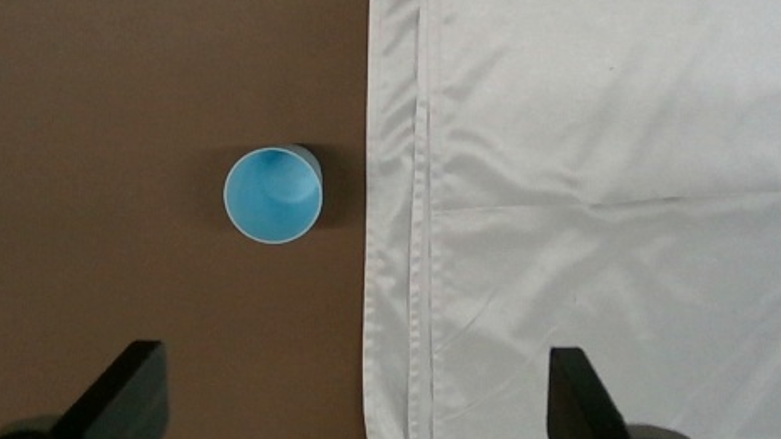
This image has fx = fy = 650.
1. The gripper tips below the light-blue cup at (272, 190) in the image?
Yes.
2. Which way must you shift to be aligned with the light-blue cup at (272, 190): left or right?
Left, no doubt.
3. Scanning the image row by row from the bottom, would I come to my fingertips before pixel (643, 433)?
No.
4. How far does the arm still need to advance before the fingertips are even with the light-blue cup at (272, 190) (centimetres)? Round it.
The light-blue cup at (272, 190): 42 cm.
